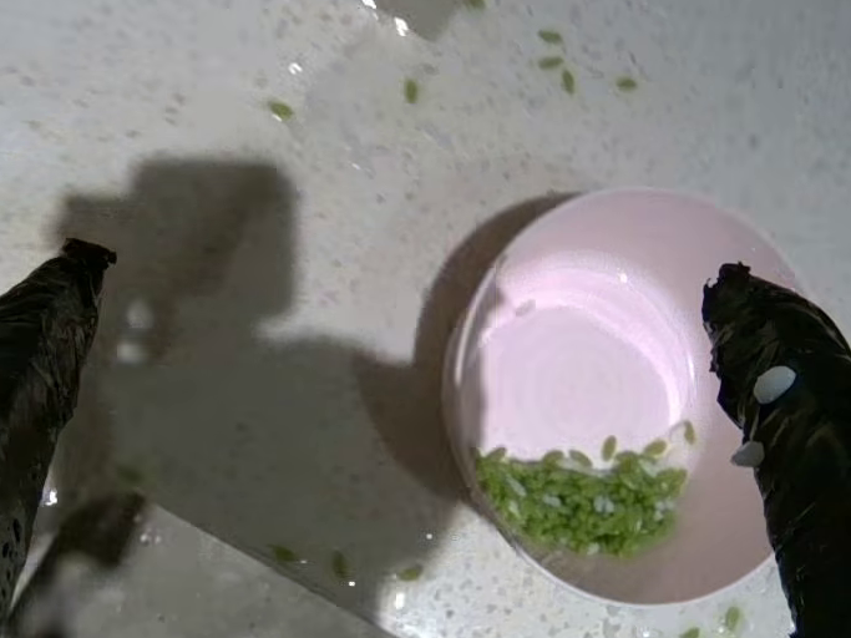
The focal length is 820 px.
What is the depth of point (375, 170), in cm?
29.1
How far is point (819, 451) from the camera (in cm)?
10.4
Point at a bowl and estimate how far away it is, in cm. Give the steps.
Location: (580, 345)
Endpoints: (595, 596), (633, 188)
Size in the image = √((633 − 595)² + (596 − 188)²) = 410 px
Physical size ≈ 14.3 cm
Distance = focal length × physical size / size in the image = 820 × 14.3 / 410 = 28.6 cm
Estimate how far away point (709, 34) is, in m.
0.335
